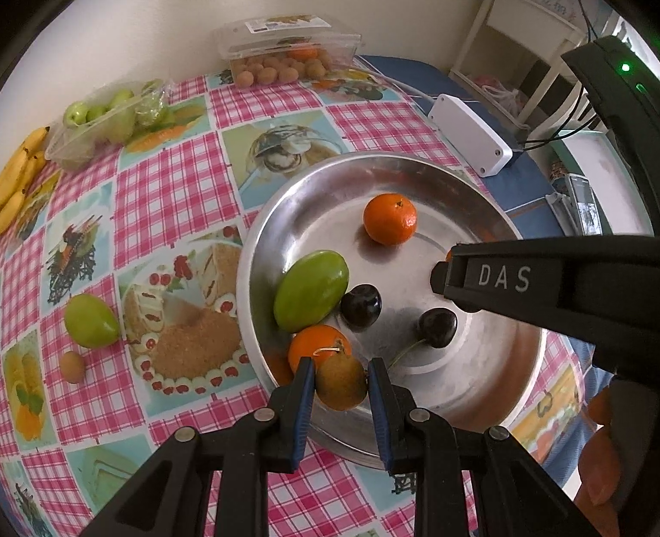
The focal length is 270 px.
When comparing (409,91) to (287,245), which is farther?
(409,91)

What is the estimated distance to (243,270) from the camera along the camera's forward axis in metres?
0.149

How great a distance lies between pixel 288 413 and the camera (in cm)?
7.2

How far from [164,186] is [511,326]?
33.2 cm

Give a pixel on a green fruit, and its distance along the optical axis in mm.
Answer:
[311,289], 151 mm

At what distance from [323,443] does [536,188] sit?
0.407m

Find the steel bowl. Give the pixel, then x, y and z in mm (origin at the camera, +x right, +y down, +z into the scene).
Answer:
[325,181], at (-3, -66, 193)

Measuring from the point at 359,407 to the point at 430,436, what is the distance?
0.103 metres

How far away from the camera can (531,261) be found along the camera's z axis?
4.4cm

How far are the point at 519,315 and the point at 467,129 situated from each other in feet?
0.979

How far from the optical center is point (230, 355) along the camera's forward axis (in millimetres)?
158

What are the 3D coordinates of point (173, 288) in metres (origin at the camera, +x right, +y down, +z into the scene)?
(-0.115, 0.012, 0.170)

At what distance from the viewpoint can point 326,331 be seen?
144mm

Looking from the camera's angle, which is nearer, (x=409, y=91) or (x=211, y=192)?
(x=211, y=192)

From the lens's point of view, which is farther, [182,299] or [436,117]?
[436,117]

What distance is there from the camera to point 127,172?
208mm

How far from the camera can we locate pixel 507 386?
0.149 m

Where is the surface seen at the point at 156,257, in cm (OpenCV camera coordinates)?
(-13.8, -1.2, 17.7)

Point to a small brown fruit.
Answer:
(72, 366)

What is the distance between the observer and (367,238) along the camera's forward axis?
0.203 meters
